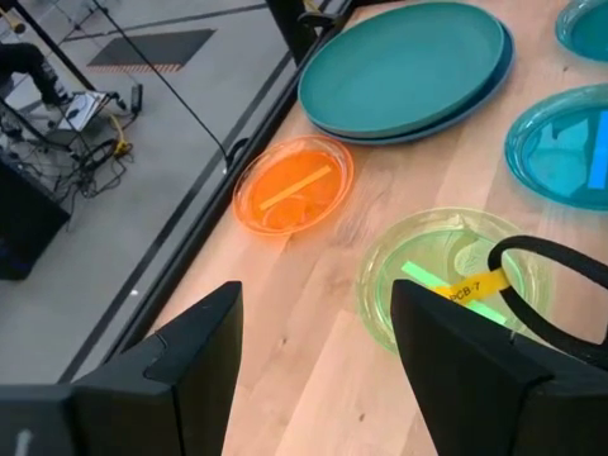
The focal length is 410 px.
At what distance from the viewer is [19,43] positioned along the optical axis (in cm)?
242.5

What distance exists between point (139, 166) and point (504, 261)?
2271mm

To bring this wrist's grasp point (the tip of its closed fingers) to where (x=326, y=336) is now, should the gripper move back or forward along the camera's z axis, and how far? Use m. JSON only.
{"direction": "forward", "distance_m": 0.273}

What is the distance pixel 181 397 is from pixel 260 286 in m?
0.383

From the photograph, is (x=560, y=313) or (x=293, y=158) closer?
(x=560, y=313)

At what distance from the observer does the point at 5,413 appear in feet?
0.109

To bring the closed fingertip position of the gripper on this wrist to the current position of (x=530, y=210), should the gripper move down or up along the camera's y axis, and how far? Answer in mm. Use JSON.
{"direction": "up", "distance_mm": 36}

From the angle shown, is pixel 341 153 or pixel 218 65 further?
pixel 218 65

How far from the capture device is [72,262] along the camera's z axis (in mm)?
2018

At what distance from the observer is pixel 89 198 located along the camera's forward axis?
7.573 ft

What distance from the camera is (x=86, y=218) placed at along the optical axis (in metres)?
2.198

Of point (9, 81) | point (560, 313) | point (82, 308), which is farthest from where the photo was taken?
point (9, 81)

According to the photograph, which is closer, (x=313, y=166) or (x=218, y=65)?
(x=313, y=166)

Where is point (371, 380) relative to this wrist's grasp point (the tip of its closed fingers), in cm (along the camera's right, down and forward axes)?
(5.3, 10.7, 23.5)

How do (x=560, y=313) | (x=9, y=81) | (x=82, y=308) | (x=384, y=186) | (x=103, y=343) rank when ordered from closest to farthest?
(x=560, y=313) < (x=384, y=186) < (x=103, y=343) < (x=82, y=308) < (x=9, y=81)

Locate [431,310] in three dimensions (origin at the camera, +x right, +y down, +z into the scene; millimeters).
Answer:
(26, 17, 87)

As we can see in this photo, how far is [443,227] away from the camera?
0.407 metres

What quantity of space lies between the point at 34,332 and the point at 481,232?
6.789 ft

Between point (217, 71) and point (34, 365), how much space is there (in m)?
1.966

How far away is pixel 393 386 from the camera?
0.336 metres

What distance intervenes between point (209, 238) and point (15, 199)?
2029mm

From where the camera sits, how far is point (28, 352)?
175.5 centimetres

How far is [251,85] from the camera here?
2.372 meters

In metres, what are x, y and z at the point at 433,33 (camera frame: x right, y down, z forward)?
(0.175, -0.265, 0.570)

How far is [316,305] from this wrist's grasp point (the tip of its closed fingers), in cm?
30.1

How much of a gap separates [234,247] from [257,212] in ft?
0.178

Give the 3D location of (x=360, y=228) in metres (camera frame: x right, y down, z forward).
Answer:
(0.059, 0.001, 0.442)
